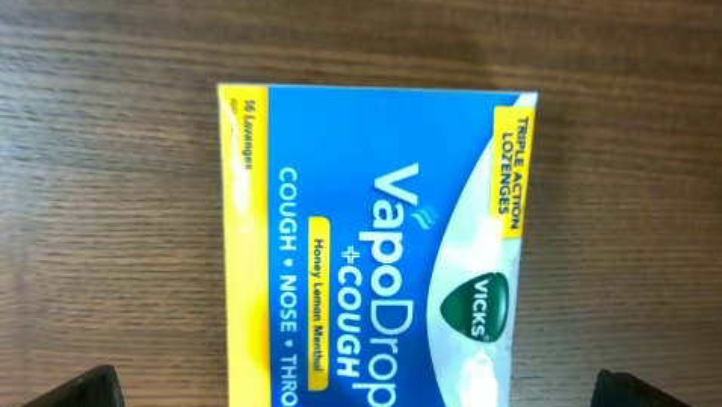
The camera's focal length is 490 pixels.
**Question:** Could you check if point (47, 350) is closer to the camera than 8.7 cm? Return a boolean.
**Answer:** False

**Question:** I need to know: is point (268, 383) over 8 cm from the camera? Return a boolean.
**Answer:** True

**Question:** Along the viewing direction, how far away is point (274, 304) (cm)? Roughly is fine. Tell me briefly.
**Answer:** The range from the camera to point (274, 304) is 13 cm.

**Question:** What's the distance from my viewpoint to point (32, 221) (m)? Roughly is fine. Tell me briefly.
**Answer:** The range from the camera to point (32, 221) is 0.15 m.

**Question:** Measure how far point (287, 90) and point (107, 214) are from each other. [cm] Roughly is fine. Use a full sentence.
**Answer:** Point (107, 214) lies at a distance from point (287, 90) of about 8 cm.

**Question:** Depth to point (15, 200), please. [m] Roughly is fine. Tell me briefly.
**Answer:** From the lens, point (15, 200) is about 0.15 m away.

